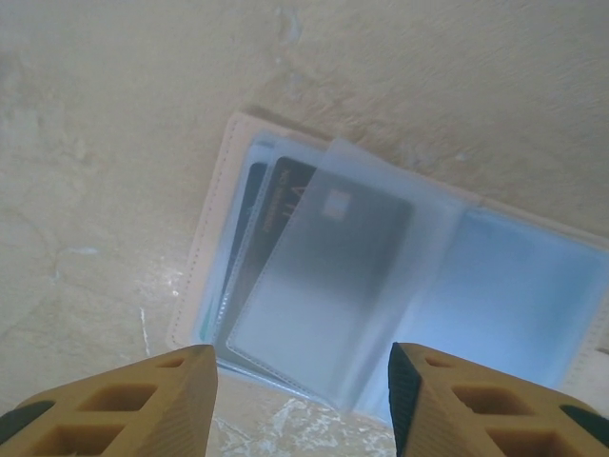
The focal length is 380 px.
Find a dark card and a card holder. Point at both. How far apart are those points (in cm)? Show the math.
Dark card: pixel (284, 205), depth ≈ 15.1 cm
Card holder: pixel (533, 286), depth ≈ 14.3 cm
Difference across the image ≈ 10.1 cm
Depth difference = 15.1 − 14.3 = 0.8 cm
Straight-line distance = √(difference across the image² + depth difference²) = √(10.1² + 0.8²) = 10.1 cm
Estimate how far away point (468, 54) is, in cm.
13.7
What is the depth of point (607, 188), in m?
0.14
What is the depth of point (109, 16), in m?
0.15
